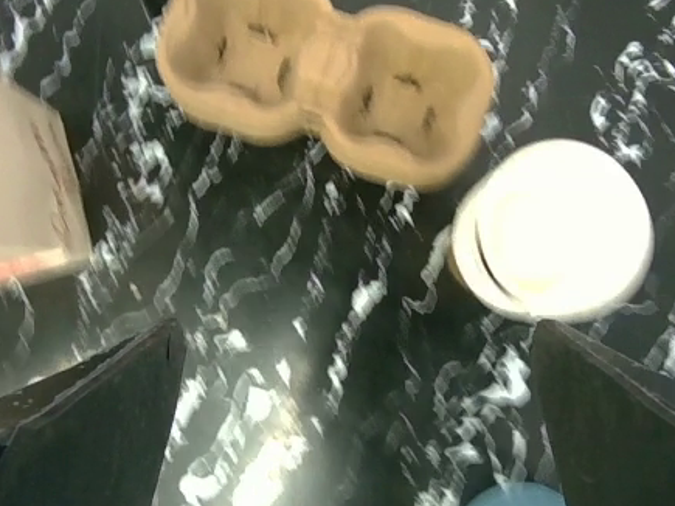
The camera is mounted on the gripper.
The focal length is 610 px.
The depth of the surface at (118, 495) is 11.1 cm.
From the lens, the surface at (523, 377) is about 45.3 cm away.
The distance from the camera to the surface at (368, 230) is 45.8 cm.
